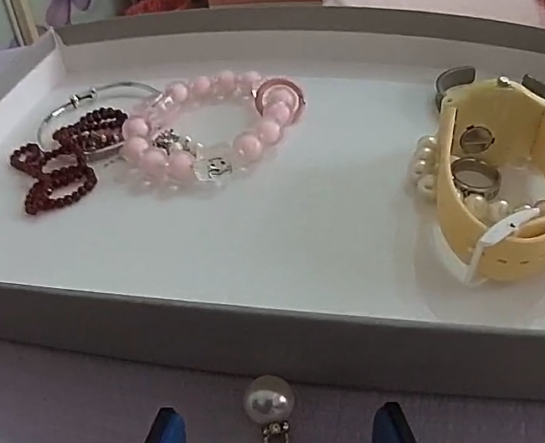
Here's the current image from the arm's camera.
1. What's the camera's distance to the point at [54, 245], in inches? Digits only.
7.5
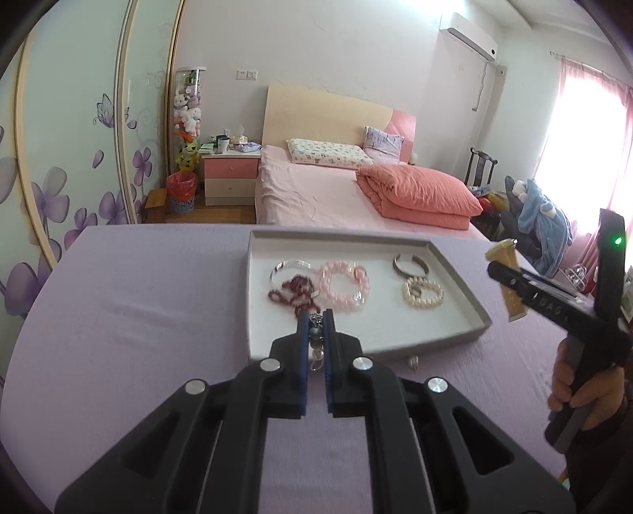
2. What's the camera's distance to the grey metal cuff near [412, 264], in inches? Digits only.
16.2
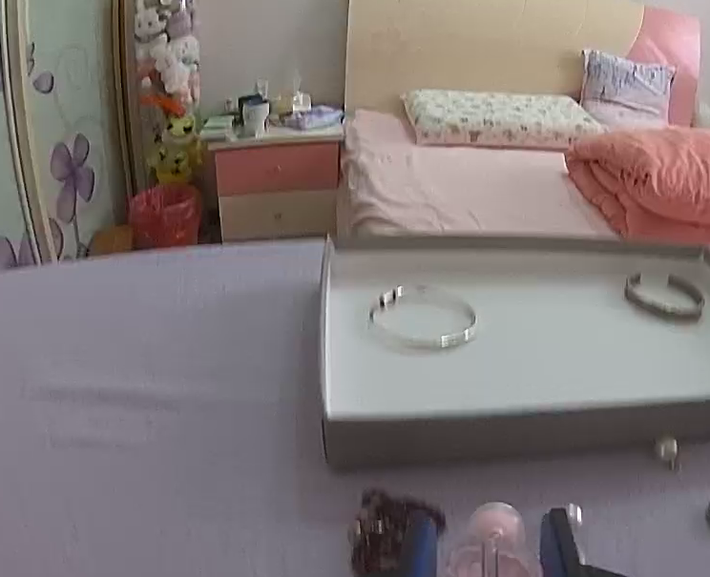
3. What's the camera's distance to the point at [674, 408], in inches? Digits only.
10.7
